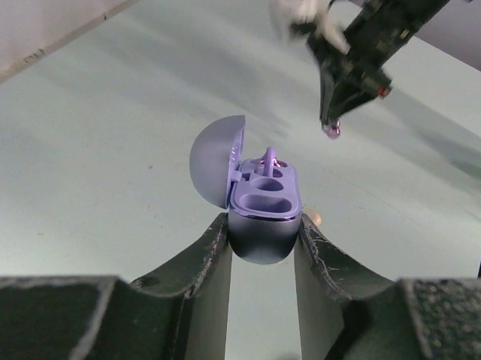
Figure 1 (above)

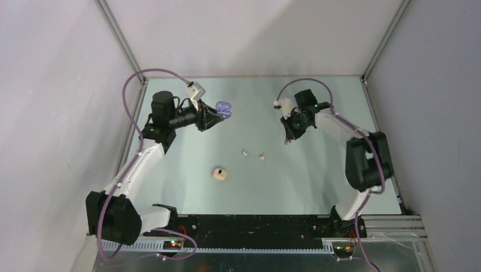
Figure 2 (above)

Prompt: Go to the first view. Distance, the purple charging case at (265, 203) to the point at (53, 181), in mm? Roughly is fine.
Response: 386

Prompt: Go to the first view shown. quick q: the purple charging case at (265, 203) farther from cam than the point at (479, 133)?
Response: No.

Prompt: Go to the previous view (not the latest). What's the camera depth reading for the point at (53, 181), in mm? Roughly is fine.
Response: 419

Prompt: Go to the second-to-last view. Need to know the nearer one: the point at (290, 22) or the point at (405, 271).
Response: point at (290, 22)

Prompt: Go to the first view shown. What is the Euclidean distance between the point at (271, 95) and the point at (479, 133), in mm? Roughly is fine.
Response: 386

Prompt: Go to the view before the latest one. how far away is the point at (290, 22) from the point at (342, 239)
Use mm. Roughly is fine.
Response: 275

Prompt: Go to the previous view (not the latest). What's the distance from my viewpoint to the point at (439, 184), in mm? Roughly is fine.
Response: 483

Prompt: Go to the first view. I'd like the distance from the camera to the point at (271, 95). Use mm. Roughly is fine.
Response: 529

